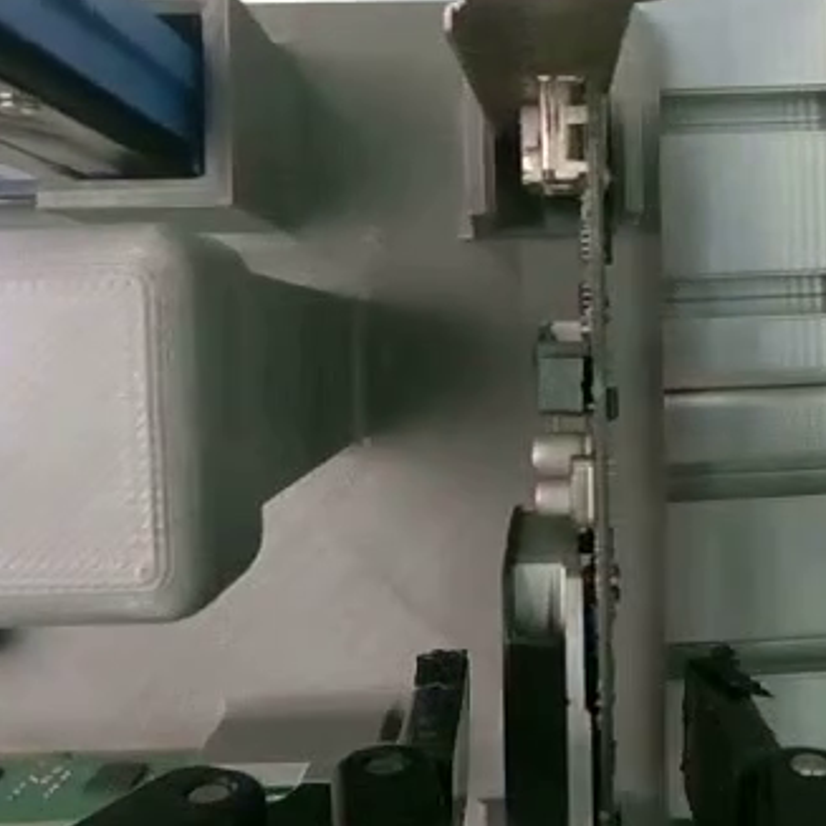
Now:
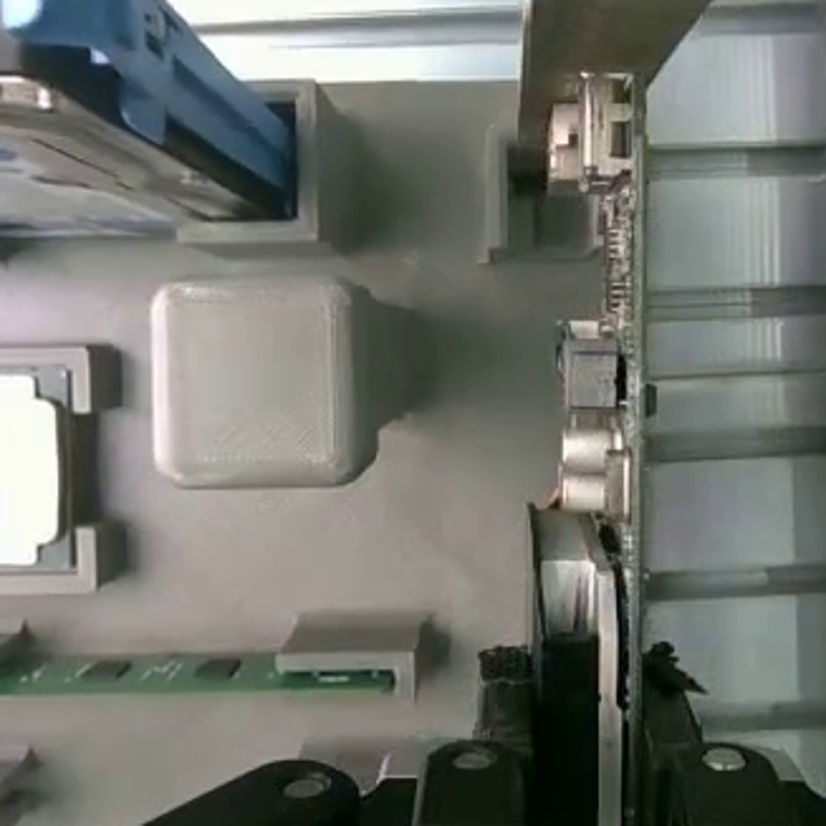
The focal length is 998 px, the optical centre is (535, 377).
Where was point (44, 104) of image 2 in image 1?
out of view
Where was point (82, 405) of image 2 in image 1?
out of view
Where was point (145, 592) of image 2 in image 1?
[22, 674]
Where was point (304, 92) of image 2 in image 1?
[213, 1]
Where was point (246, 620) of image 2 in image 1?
[160, 709]
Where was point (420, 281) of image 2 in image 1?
[388, 264]
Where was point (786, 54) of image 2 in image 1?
out of view
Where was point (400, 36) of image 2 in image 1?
out of view
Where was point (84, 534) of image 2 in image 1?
out of view
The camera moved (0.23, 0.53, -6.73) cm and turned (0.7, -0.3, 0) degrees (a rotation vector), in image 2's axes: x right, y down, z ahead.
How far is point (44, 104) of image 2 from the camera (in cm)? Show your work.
In image 1: out of view, so can't triangulate
Depth by eye ≈ 13.1 cm
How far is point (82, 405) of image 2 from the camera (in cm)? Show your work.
In image 1: out of view, so can't triangulate
Depth by eye ≈ 26.2 cm
